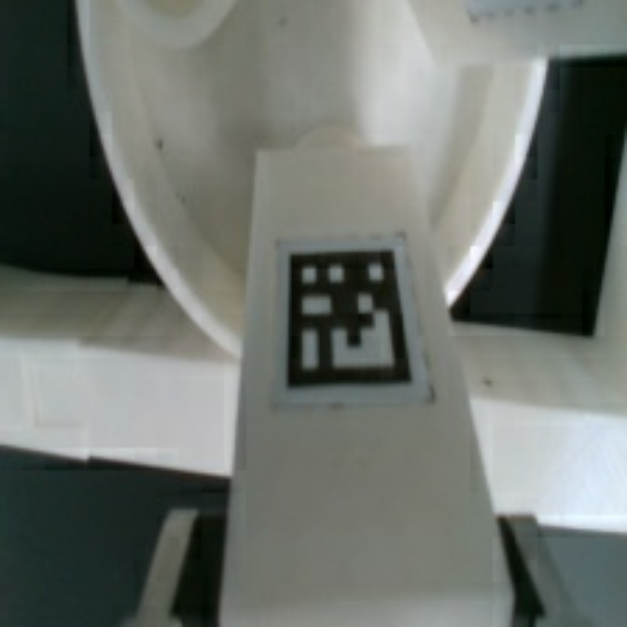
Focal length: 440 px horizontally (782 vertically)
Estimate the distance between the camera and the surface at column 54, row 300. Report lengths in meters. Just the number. 0.140
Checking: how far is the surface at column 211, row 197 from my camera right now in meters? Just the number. 0.116
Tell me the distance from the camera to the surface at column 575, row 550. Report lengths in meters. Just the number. 0.158
